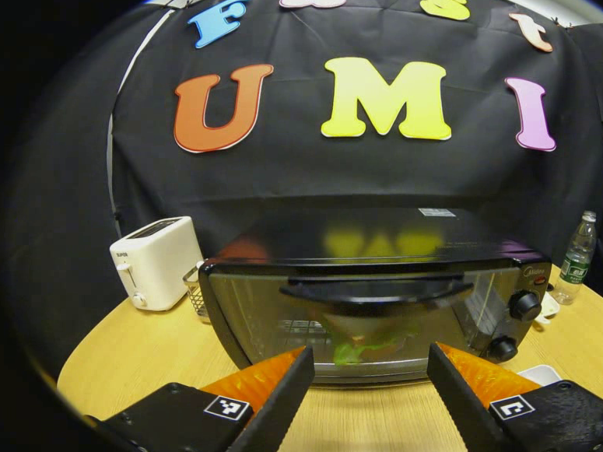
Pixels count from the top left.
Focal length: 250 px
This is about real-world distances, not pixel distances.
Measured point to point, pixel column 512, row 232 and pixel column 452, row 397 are 0.739 meters apart.
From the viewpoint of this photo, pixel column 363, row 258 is 0.195 meters away.
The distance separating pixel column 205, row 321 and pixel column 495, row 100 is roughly 0.961 meters.
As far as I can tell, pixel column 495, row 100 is 0.477 meters from the camera.
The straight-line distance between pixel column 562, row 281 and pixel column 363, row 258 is 0.467 meters.
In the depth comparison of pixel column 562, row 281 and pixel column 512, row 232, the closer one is pixel column 562, row 281.
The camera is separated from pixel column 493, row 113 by 0.488 meters.
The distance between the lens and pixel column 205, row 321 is 0.413 meters.
